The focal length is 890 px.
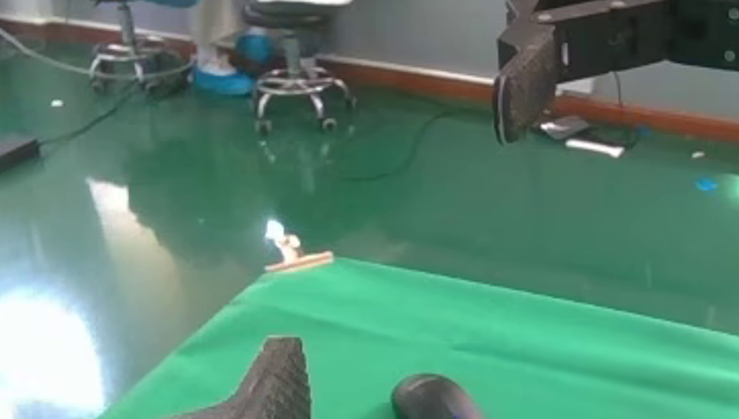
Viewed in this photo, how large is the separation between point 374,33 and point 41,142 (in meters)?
1.323

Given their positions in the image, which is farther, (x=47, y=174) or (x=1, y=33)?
(x=1, y=33)

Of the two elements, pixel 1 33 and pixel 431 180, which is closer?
pixel 431 180

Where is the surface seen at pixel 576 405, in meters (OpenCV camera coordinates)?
(0.185, 0.175, 0.767)

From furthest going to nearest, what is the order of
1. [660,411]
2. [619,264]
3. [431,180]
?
[431,180]
[619,264]
[660,411]

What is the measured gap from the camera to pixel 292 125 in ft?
11.560

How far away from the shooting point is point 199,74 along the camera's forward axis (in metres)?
3.974

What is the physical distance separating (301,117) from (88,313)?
1396mm

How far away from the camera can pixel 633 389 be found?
779mm

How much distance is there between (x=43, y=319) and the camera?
2.427 m

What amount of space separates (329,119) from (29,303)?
1434 mm

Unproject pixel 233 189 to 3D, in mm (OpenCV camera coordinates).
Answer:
(-427, -58, 3076)

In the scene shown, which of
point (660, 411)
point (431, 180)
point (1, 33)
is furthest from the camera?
point (1, 33)

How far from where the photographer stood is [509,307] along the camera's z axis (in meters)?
0.912

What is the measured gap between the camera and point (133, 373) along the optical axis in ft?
7.222

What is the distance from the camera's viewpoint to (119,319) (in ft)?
7.904

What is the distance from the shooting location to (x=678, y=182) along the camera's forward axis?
2.897 m

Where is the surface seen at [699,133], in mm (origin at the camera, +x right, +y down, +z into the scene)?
(1237, -293, 3237)

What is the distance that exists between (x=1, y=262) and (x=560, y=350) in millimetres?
2206

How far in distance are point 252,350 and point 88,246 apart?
6.609ft

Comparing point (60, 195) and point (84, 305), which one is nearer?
point (84, 305)

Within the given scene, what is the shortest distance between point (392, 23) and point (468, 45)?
35.1 centimetres

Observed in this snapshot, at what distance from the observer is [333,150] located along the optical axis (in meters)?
3.310
